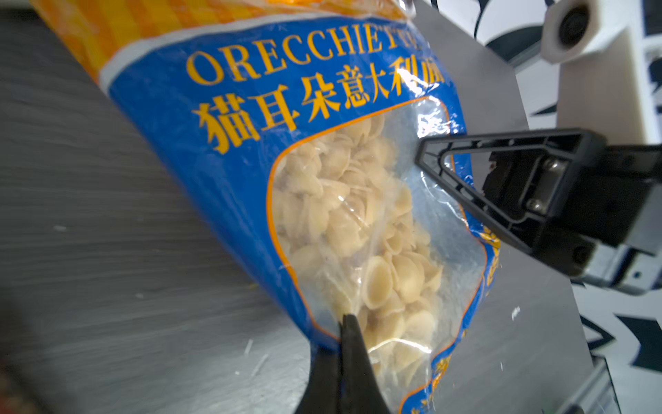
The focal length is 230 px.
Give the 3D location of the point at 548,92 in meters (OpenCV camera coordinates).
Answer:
(0.584, -0.276, 0.637)

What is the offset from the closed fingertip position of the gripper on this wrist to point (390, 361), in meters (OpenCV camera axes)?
(0.024, 0.017, 0.008)

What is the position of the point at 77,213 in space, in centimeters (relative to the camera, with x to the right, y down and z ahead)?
(-16.1, 0.9, 14.3)

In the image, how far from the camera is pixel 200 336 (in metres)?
0.162

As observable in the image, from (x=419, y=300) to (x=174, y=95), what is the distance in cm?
13.4

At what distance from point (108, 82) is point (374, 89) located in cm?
10.8

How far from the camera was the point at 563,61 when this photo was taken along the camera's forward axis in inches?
5.17

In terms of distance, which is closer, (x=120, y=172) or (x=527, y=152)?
(x=527, y=152)

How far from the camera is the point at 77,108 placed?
154 mm

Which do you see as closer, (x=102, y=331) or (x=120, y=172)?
(x=102, y=331)

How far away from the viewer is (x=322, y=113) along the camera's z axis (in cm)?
10.6

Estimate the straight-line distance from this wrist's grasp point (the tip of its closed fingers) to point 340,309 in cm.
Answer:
1.0

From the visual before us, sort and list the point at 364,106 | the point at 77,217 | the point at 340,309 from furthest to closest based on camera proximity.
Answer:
the point at 77,217 > the point at 364,106 > the point at 340,309

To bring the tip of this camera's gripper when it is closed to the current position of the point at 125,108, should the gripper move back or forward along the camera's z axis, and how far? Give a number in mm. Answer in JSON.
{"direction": "back", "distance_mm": 20}

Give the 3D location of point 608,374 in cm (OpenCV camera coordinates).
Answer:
(60.7, 36.9, 51.6)

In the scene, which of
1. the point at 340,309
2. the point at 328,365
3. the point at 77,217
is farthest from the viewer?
the point at 77,217

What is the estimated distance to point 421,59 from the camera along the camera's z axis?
142mm

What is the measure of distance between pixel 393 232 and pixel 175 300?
0.154 meters

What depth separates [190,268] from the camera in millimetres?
167

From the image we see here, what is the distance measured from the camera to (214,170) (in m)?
0.079

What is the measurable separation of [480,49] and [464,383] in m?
0.656

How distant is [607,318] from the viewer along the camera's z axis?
53.4 cm

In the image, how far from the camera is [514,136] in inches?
4.93

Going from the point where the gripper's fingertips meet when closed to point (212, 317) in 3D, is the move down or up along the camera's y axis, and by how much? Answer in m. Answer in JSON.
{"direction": "down", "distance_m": 0.030}

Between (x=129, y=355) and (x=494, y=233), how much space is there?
23.5 centimetres

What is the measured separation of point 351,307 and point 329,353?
0.088 ft
